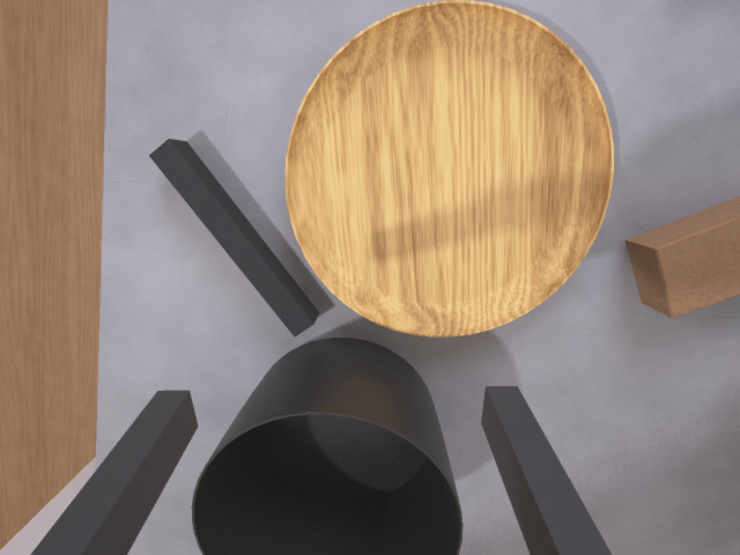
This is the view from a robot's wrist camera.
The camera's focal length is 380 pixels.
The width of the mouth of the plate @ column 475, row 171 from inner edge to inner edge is 15 centimetres.
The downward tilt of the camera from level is 74 degrees.
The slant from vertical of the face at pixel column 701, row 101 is 90 degrees.
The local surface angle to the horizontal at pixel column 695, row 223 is 90 degrees.
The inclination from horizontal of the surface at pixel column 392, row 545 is 88 degrees.
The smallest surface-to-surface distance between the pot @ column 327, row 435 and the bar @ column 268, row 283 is 1 centimetre.
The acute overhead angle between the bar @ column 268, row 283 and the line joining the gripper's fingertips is 56 degrees.
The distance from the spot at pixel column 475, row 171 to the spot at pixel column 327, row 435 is 18 centimetres.
